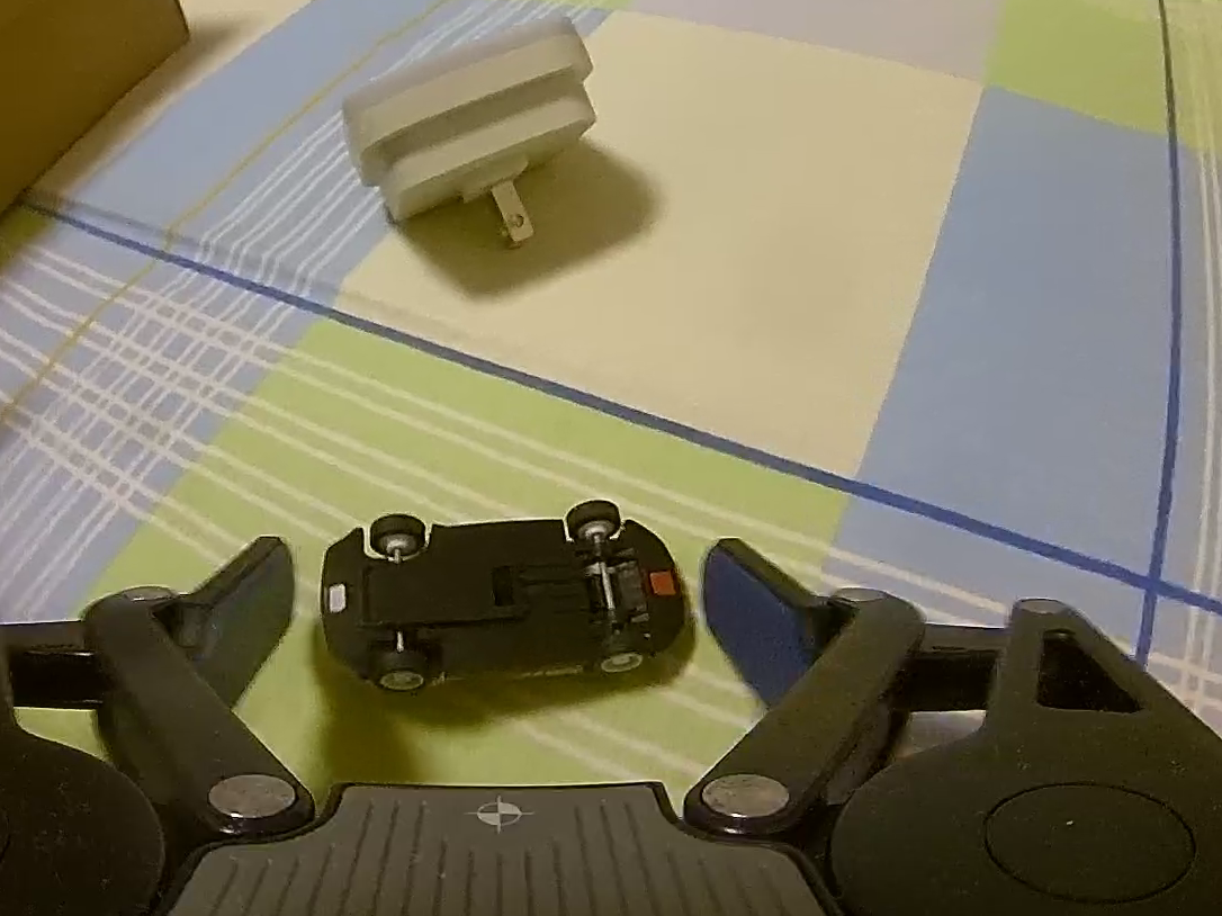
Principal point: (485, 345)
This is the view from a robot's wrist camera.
Query: What translation vector, in centimetres, points from the camera to the black toy car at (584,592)? Axes: x right, y down, z forward.
Result: 1.6, 4.4, 15.0
